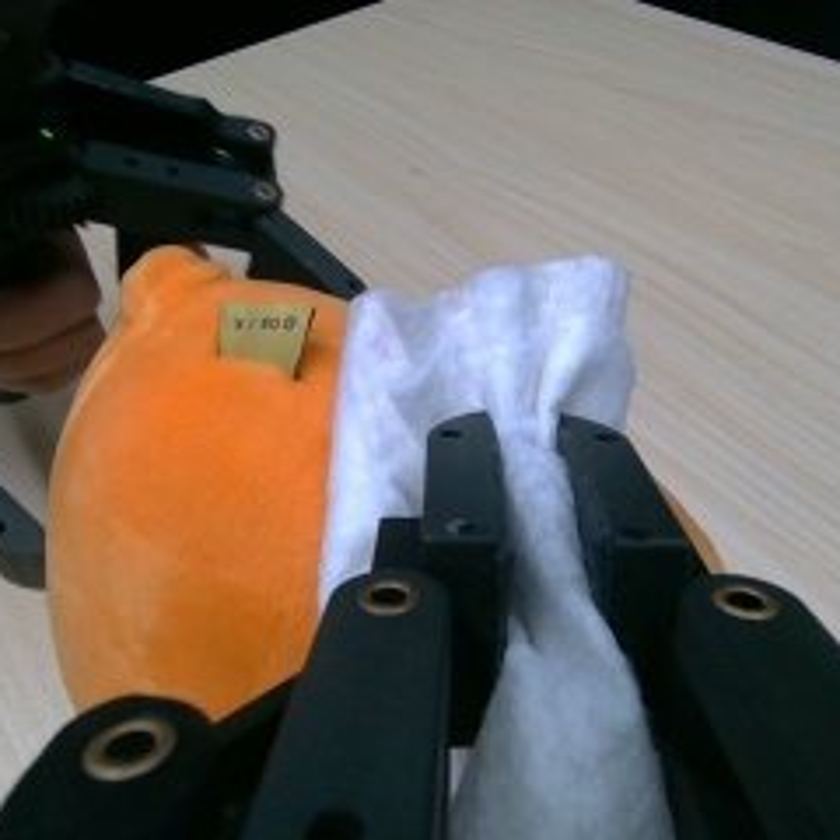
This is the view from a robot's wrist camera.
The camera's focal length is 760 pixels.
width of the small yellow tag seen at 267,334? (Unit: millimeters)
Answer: ~14mm
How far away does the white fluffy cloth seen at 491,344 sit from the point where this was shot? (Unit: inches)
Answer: ~5.0in
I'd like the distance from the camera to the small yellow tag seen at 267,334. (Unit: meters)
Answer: ~0.121m
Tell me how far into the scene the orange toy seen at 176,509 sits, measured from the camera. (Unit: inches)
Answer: ~3.9in
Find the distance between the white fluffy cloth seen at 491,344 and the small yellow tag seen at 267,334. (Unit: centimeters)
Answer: ~3.6cm
